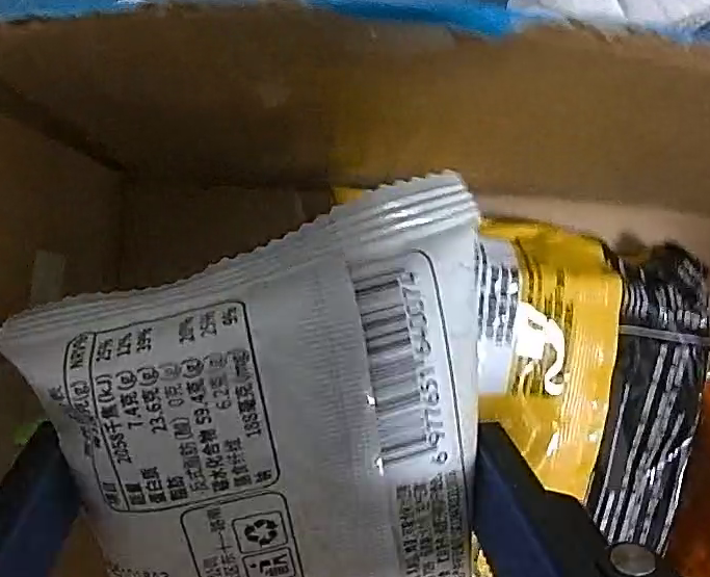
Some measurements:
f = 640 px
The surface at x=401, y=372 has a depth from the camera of 9.4 cm.
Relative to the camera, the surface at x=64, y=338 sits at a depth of 9.3 cm.
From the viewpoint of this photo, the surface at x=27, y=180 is 10.6 cm away.
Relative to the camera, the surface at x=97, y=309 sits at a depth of 9.7 cm.
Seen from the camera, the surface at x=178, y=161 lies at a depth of 14.3 cm.
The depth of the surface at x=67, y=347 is 9.3 cm.
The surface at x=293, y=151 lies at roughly 13.2 cm from the camera.
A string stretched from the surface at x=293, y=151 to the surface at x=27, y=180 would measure 5.5 cm.
